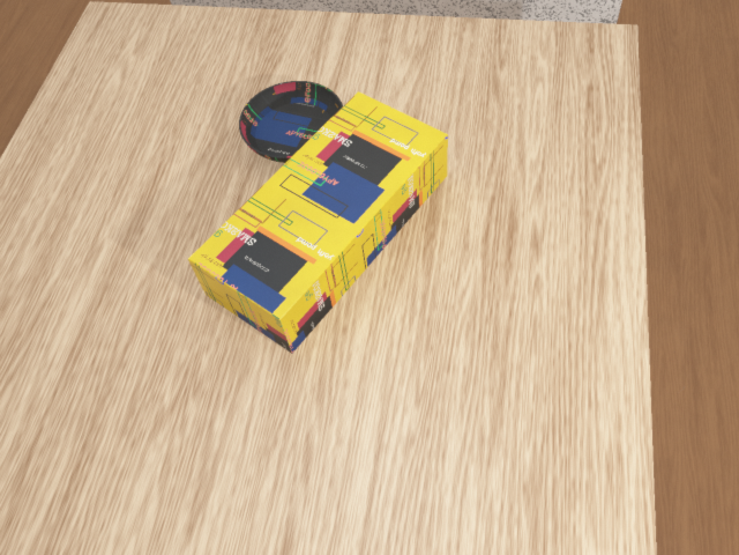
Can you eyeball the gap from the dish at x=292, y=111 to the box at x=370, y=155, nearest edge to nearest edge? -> 0.5 centimeters.
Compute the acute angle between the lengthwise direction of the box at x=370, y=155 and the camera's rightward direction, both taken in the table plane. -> 53°.
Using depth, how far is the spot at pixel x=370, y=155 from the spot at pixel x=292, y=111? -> 14.9 centimeters.
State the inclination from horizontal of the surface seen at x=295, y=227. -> 0°.
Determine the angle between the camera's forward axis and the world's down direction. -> 33°.
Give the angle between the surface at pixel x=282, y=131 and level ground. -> 0°.
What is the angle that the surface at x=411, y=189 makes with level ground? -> 90°.
